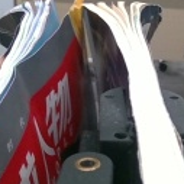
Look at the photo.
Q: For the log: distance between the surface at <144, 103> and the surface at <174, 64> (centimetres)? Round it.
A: ~240 cm
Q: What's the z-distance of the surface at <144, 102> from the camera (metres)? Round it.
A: Around 0.09 m.
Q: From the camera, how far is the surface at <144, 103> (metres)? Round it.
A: Roughly 0.09 m from the viewpoint.
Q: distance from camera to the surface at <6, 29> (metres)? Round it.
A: That's 0.18 m.
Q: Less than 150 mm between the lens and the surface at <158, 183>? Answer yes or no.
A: yes
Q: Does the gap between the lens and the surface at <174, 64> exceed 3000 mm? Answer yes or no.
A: no
